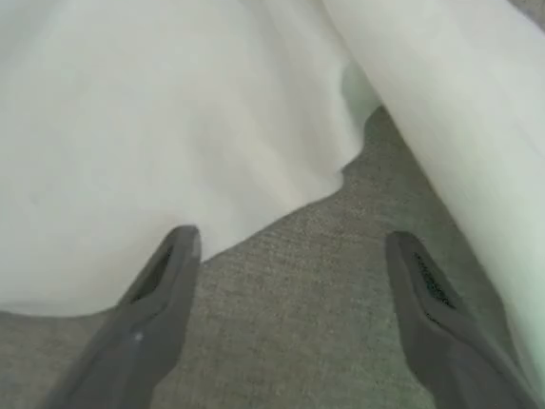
**What's the depth of the spot at pixel column 397, row 178 in this frame?
A. 24 centimetres
B. 6 centimetres
C. 12 centimetres**
C

**How far does the spot at pixel column 52, row 352 lie from the point of view of this shot?
A. 11 centimetres
B. 19 centimetres**
A

**Estimate, in the real 3D scene, the distance from the spot at pixel column 129, row 98 to the spot at pixel column 36, row 363.
A. 3 centimetres
B. 6 centimetres**
B

**Depth estimate for the spot at pixel column 326, row 149, please.
A. 6 centimetres
B. 51 centimetres
C. 12 centimetres
D. 24 centimetres**
C

**What's the range from the camera to the spot at pixel column 129, row 98?
A. 11 centimetres
B. 4 centimetres
C. 17 centimetres
D. 7 centimetres**
A

**How much distance separates the camera from the spot at pixel column 36, row 363?
A. 5 centimetres
B. 11 centimetres**
B

**If I'm looking through this camera, how far away is the spot at pixel column 5, row 348?
A. 11 centimetres
B. 17 centimetres**
A

**What distance is the spot at pixel column 405, row 400 from the camera at?
A. 11 centimetres
B. 5 centimetres**
A

